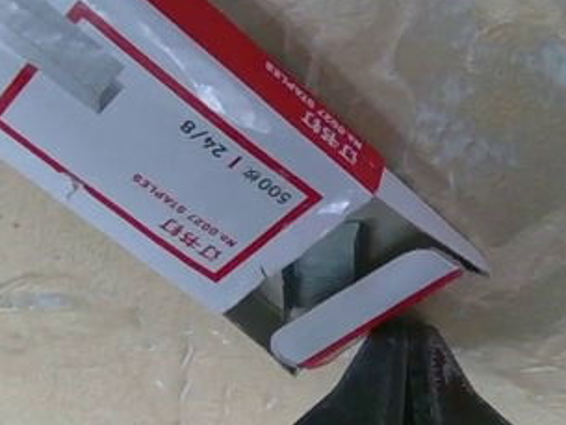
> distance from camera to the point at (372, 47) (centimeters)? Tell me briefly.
The point at (372, 47) lies at roughly 11.9 centimeters from the camera.
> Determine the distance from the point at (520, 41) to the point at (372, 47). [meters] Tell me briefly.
The distance separating the point at (520, 41) and the point at (372, 47) is roughly 0.022 meters.
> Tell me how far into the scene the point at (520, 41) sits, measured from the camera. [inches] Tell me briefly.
Seen from the camera, the point at (520, 41) lies at a depth of 4.4 inches.
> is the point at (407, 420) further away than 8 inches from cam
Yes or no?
no
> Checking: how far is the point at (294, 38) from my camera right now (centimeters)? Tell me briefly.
The point at (294, 38) lies at roughly 12.2 centimeters from the camera.
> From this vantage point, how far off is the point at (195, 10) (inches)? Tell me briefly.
The point at (195, 10) appears at a camera distance of 4.5 inches.
